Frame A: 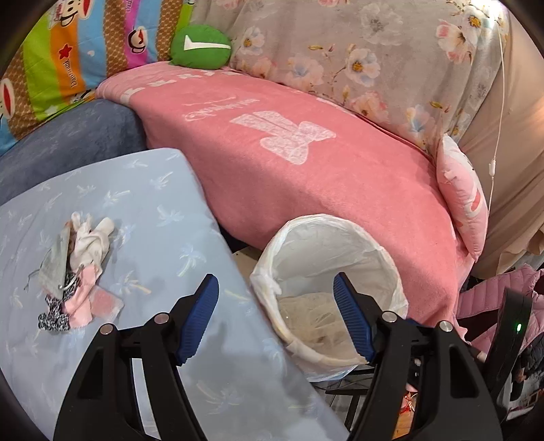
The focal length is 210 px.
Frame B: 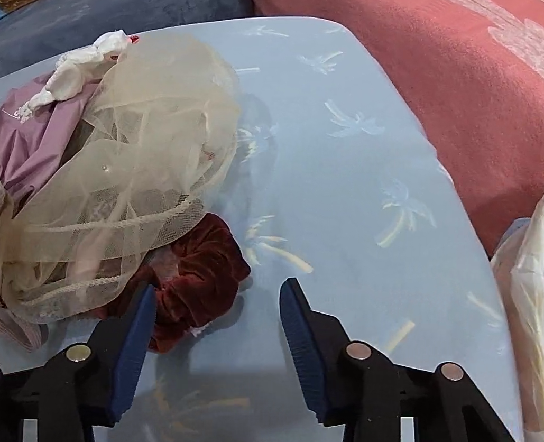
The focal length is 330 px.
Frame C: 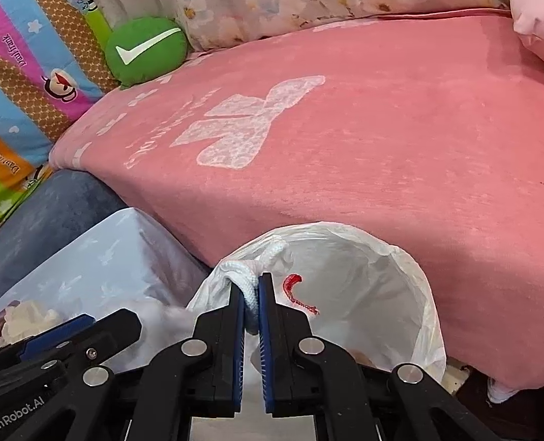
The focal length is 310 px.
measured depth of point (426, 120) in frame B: 363 mm
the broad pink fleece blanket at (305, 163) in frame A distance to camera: 413 mm
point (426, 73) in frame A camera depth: 512 mm
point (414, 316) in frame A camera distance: 371 mm
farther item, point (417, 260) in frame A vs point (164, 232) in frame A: Point (417, 260) in frame A
